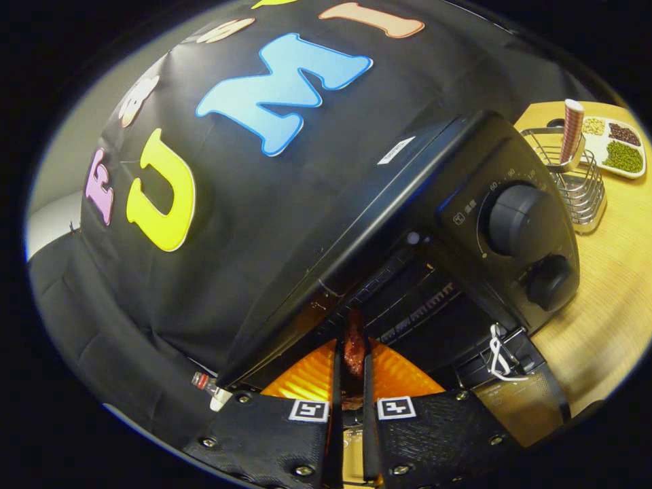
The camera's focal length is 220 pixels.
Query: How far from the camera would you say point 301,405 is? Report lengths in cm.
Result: 6.0 centimetres
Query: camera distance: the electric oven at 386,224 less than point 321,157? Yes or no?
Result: Yes
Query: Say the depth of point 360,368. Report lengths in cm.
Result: 9.8 centimetres
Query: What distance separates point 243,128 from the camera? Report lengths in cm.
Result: 37.9 centimetres
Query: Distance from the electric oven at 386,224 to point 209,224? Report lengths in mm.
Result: 494 millimetres
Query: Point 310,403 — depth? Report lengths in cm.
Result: 6.2 centimetres
